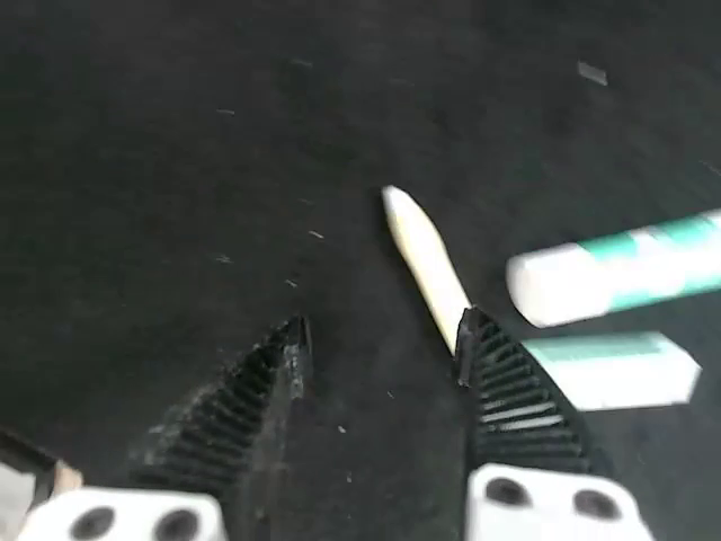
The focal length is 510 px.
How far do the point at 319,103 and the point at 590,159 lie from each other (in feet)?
0.31

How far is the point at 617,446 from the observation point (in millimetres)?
221

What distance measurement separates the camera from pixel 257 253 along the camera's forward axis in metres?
0.16

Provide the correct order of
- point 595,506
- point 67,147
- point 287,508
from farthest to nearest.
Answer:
point 287,508
point 67,147
point 595,506

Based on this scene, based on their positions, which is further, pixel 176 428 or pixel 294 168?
pixel 294 168

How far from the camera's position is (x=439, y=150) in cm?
16.2

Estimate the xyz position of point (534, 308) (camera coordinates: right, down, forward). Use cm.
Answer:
(6.4, 1.6, 18.2)

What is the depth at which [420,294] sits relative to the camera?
177 mm

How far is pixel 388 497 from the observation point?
20.3cm

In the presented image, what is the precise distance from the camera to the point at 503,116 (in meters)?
0.16

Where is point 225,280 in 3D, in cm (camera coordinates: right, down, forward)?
(-4.0, 0.5, 15.9)

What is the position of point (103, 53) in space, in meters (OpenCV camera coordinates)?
(-0.065, -0.054, 0.133)

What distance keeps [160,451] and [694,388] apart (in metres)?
0.22

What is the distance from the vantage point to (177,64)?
5.42 inches

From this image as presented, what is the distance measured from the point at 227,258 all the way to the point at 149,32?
65 millimetres

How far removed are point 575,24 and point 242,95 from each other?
0.344 ft

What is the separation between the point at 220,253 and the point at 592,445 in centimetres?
11.1

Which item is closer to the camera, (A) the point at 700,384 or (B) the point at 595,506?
(B) the point at 595,506

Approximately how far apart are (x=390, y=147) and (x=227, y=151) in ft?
0.16

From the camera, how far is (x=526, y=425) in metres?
0.09

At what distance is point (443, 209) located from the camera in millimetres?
169

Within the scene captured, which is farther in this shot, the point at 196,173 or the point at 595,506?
the point at 196,173

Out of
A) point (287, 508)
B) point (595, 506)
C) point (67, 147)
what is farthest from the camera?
point (287, 508)
